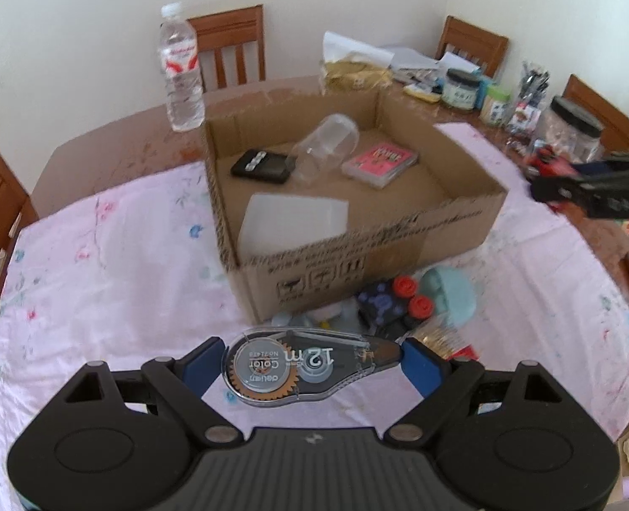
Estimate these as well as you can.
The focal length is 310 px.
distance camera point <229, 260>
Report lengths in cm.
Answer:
Around 19.2 cm.
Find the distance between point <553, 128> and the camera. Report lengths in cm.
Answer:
About 32.3 cm from the camera.
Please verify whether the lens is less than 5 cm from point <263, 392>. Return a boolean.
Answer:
False
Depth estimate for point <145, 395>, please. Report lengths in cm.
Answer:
Somewhere near 8.3 cm.
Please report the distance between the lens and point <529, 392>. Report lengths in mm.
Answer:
Somewhere near 75 mm.
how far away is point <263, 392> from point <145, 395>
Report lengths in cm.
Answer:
That's roughly 5.6 cm.
